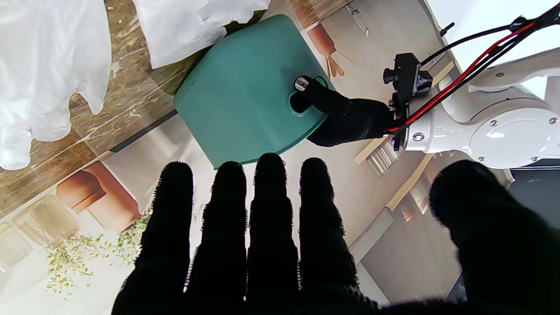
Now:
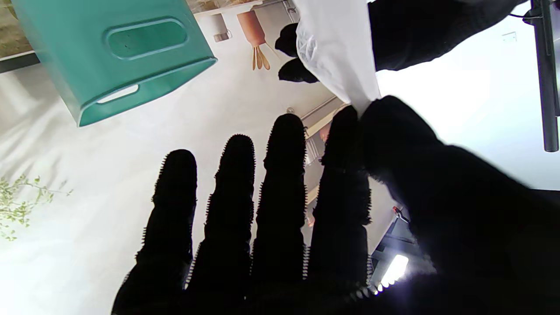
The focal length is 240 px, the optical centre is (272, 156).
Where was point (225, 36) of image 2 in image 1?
hidden
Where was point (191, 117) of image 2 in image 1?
hidden
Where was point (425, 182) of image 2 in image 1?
on the gripper
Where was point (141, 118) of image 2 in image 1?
hidden
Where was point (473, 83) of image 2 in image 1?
out of view
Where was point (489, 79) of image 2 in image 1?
out of view
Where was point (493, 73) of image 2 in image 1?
out of view
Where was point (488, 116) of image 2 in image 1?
out of view
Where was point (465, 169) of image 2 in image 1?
on the gripper
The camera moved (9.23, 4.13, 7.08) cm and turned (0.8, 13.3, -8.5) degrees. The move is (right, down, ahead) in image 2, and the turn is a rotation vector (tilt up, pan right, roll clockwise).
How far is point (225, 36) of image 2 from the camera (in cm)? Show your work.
Match in image 1: hidden, so can't triangulate
Estimated depth: about 68.5 cm
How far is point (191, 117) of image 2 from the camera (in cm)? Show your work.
Match in image 1: hidden, so can't triangulate
Estimated depth: about 63.6 cm
